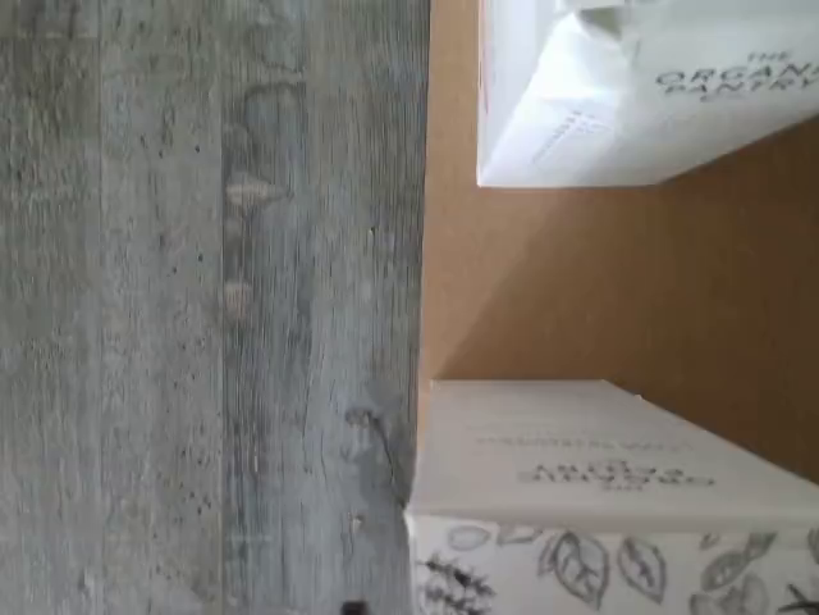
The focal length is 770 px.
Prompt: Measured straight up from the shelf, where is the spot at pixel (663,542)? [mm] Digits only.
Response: 187

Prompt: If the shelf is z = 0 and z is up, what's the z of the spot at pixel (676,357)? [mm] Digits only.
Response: 0

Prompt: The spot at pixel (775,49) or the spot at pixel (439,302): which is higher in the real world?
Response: spot at pixel (775,49)

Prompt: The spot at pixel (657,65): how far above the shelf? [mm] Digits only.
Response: 169

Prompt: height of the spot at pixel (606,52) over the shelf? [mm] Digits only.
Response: 173

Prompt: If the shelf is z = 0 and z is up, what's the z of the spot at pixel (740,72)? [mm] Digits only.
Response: 164

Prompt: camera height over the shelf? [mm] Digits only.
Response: 287

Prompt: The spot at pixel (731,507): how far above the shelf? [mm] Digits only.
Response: 178

